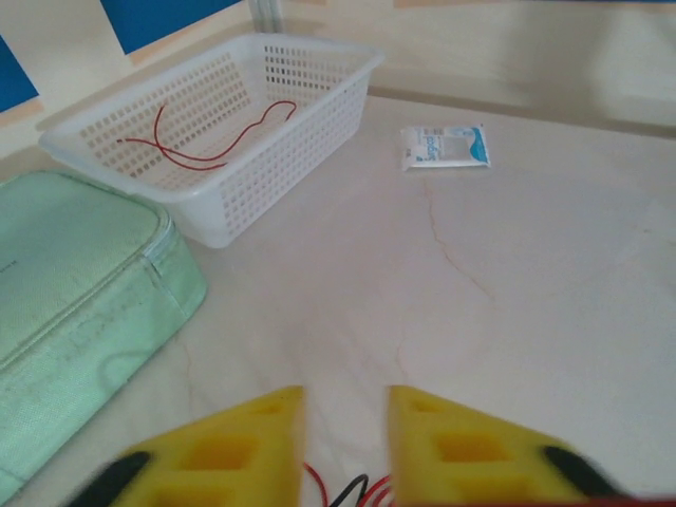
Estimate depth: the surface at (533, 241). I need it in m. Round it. 0.40 metres
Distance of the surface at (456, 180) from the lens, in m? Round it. 0.48 metres
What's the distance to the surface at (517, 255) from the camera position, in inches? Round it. 15 inches
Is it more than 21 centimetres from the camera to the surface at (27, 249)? yes
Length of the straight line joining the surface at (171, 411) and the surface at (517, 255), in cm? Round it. 33 centimetres
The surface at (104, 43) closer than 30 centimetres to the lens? no
